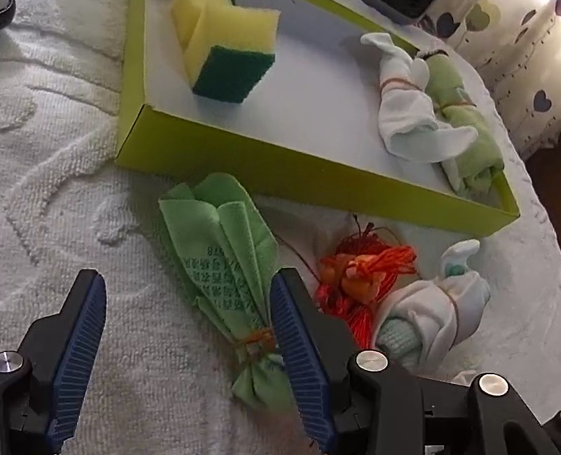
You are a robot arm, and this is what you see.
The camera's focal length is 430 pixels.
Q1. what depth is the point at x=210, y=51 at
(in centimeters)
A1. Estimated at 16.1 cm.

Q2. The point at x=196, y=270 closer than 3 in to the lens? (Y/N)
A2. N

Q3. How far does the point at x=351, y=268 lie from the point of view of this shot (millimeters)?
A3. The depth is 168 mm.

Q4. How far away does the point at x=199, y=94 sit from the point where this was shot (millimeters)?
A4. It's about 188 mm away.

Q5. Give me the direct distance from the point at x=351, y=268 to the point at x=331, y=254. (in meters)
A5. approx 0.026 m

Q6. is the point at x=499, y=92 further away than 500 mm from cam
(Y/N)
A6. Y

